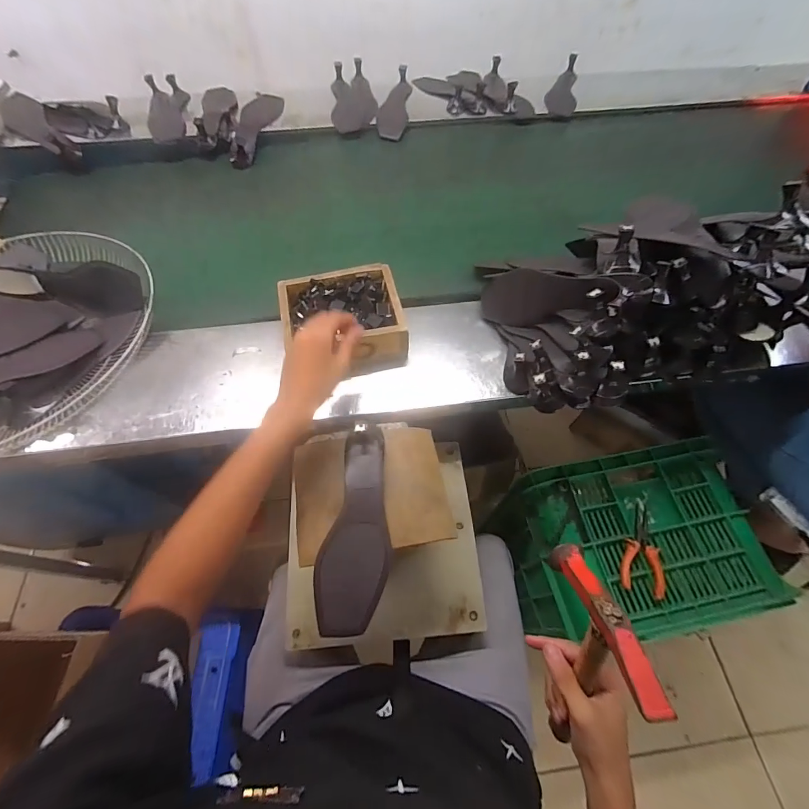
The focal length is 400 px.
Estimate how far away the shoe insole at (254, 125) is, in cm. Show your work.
Endpoints: (275, 95), (232, 166)
True size: about 20.1 cm
Size in pixels = sqrt((275 - 232)^2 + (166 - 95)^2) = 83 px
Distance = focal length * true size / size in pixels = 400 * 20.1 / 83 = 96.9 cm
